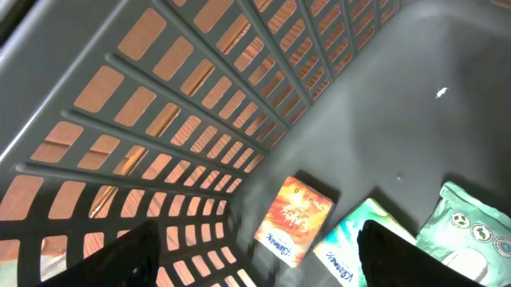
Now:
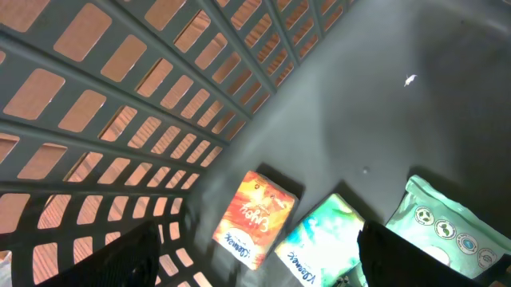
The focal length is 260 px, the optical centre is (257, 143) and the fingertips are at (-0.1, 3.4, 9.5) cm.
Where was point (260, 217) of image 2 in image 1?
[300, 218]
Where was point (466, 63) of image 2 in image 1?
[500, 75]
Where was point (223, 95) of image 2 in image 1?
[268, 107]
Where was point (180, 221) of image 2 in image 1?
[224, 221]
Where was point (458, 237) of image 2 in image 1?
[495, 240]
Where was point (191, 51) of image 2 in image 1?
[247, 69]
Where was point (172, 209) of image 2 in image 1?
[217, 210]
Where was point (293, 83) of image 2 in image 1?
[328, 97]
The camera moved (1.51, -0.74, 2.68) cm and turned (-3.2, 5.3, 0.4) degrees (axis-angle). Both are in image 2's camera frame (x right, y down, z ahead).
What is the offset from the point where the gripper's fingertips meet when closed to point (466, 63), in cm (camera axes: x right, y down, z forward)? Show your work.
In image 1: (500, 75)
Lens distortion: small
Without the rotation = (500, 75) rotated by (3.2, -5.3, -0.4) degrees = (461, 64)
Parallax in x = 461 - 466 = -5 px, too small to triangulate
Estimated depth: about 22.9 cm
Right of the camera: about 18.7 cm
Down from the camera: about -7.2 cm
From the fingertips = (right, down, depth) - fingertips = (18.7, -7.2, 22.9) - (-0.1, 3.4, 9.5) = (18.8, -10.6, 13.4) cm
If I closed now, would that point be between the fingertips? no
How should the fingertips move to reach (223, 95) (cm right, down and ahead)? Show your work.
In image 1: (268, 107)
Lens distortion: small
Without the rotation = (268, 107) rotated by (3.2, -5.3, -0.4) degrees = (244, 92)
Parallax in x = 244 - 223 = 21 px
Pixels from centre = 244 - 257 = -13 px
Depth = (focal length * move right - pixels from centre * move ahead) / parallax = (260 * 1.51 - (-13) * 2.68) / 21 = (392.6 - (-34.84)) / 21 = 427.44 / 21 = 20.4 cm
Right of the camera = (x - centre x) * depth / focal length = (223 - 257) * 20.4 / 260 = -2.7 cm
Down from the camera = (y - centre y) * depth / focal length = (95 - 143) * 20.4 / 260 = -3.8 cm
From the fingertips = (right, down, depth) - fingertips = (-2.7, -3.8, 20.4) - (-0.1, 3.4, 9.5) = (-2.6, -7.2, 10.9) cm
If I closed now, would that point be between the fingertips? no
